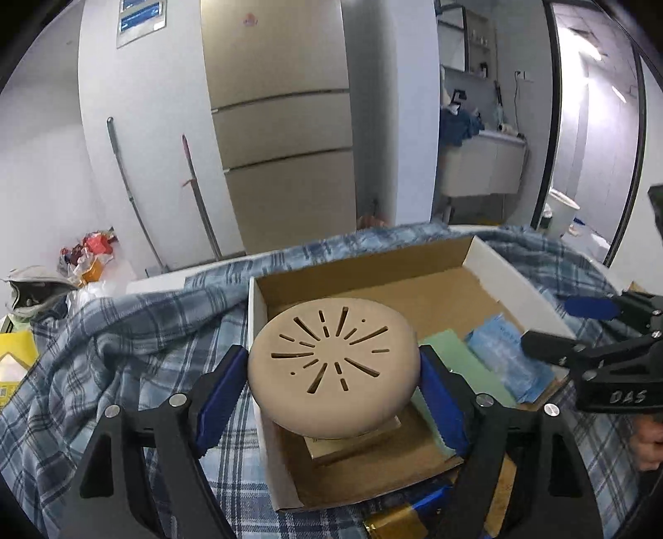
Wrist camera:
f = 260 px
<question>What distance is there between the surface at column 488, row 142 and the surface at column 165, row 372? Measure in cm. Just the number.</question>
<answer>161.8</answer>
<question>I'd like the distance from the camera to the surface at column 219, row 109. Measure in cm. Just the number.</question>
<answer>69.0</answer>
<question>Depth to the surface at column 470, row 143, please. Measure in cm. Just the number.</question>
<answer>106.6</answer>
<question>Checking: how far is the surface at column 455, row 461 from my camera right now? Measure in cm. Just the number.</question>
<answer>11.4</answer>
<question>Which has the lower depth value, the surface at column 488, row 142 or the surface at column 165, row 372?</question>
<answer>surface at column 165, row 372</answer>
